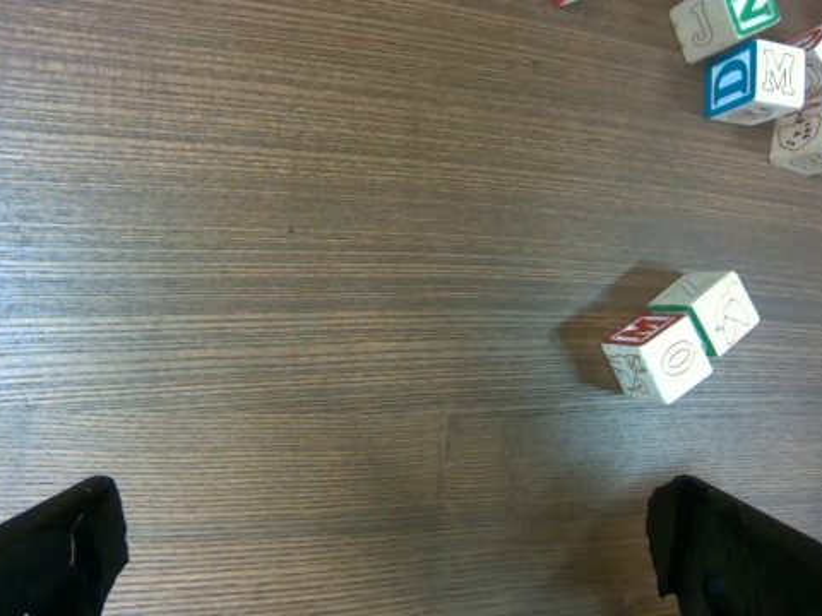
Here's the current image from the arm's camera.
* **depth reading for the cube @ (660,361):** 10 inches.
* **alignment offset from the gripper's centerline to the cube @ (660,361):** 5 inches to the right / 2 inches down.
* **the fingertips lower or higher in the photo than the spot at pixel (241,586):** Higher.
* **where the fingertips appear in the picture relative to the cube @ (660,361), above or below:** Below.
